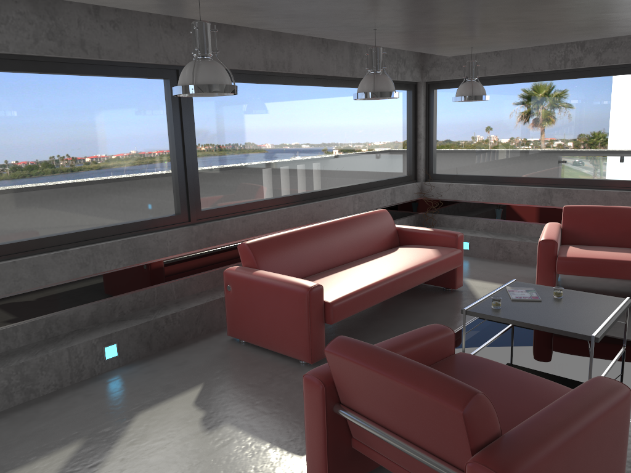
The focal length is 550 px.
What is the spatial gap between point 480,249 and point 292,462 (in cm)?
516

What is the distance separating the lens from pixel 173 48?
4.89m

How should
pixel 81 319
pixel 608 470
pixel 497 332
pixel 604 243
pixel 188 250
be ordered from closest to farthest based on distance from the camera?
pixel 608 470, pixel 81 319, pixel 497 332, pixel 188 250, pixel 604 243

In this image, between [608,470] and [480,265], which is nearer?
[608,470]

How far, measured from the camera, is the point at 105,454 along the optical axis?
325 centimetres

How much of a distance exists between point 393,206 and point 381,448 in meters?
5.53

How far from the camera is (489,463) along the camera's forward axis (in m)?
1.96

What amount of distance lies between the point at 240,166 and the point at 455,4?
2.88 m

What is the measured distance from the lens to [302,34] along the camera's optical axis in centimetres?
465

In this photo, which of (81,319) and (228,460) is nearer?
(228,460)

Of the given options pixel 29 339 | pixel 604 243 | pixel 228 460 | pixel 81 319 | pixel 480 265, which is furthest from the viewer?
pixel 480 265

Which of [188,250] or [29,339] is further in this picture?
[188,250]

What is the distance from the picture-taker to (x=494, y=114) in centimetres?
766

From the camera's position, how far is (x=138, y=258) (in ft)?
15.9

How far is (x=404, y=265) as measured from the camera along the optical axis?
5.26m

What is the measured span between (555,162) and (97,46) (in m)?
5.72

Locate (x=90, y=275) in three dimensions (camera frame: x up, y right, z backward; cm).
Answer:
(-33, -187, -454)

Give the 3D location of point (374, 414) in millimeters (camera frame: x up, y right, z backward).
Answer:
(-811, 271, -2494)

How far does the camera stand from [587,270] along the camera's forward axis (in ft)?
17.5

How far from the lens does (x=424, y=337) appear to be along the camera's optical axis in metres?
3.12

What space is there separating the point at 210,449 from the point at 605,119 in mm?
6118

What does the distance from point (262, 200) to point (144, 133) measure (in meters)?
1.57

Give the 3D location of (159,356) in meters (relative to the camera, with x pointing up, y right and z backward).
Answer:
(-1.02, -1.32, -4.63)
